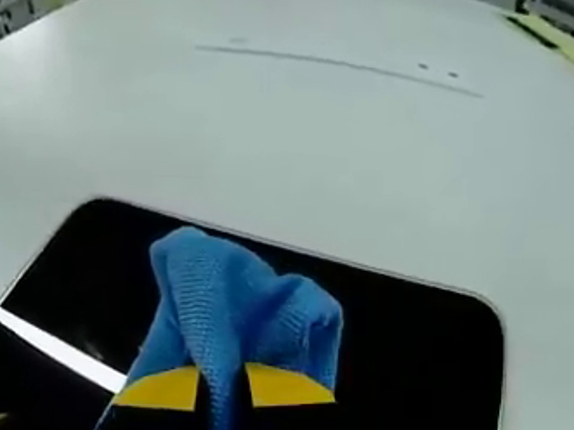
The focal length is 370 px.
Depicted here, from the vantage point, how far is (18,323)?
5.07 inches

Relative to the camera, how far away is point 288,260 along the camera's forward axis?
16.6cm

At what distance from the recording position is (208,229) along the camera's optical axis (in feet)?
0.588

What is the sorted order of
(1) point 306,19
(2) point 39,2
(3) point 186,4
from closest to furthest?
1. (1) point 306,19
2. (3) point 186,4
3. (2) point 39,2

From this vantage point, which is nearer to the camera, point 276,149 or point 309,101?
point 276,149

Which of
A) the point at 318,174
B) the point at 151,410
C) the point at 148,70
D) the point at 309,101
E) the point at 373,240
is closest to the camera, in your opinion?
the point at 151,410

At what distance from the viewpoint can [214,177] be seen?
210 millimetres

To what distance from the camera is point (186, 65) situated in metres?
0.320

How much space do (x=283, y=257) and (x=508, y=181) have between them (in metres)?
0.175

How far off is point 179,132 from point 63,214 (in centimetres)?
9.8

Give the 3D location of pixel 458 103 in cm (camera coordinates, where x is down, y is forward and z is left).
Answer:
(-9.6, 29.4, -15.9)

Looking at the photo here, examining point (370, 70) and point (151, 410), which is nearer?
point (151, 410)

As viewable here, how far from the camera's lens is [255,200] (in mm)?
199

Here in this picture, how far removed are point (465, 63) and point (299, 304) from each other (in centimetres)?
38.0

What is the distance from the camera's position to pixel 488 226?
194mm

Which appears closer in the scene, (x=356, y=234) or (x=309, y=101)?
(x=356, y=234)

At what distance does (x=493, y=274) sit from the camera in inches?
6.73

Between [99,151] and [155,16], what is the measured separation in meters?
0.341

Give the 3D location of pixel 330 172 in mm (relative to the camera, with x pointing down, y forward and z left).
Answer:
(-25, 217, -26)

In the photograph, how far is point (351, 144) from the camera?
0.238m

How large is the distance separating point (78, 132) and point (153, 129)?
0.063 metres

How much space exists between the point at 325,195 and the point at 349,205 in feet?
0.049

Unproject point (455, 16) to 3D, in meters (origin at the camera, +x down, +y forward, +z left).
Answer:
(-0.333, 0.525, -0.314)
